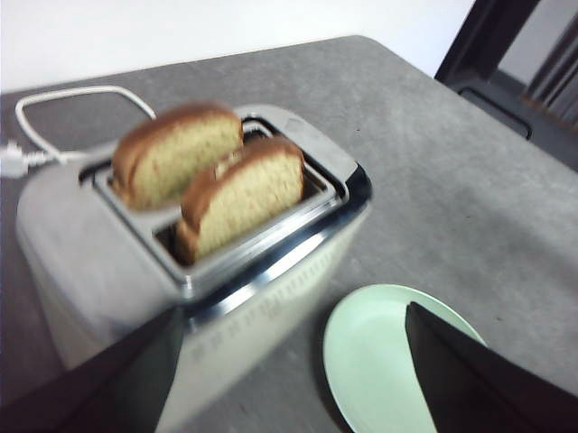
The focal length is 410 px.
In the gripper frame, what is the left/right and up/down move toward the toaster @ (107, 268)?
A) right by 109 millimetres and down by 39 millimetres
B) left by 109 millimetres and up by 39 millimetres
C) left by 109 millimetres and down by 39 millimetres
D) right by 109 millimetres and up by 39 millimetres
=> C
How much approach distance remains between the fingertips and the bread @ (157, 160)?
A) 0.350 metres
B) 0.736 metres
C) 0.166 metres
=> C
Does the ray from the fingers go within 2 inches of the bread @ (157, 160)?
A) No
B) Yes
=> A
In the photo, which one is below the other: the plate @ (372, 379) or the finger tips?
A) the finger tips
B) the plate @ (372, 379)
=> B
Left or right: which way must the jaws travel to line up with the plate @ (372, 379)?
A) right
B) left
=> A
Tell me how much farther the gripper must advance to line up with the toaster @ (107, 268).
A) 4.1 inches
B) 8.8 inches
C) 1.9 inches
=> A
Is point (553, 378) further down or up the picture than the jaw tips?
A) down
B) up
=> A
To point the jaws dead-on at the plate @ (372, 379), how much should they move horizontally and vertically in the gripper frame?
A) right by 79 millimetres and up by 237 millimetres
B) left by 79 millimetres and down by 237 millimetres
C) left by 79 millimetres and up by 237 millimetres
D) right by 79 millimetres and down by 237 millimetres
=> D
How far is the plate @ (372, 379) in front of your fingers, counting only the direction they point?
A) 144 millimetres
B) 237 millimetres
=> B
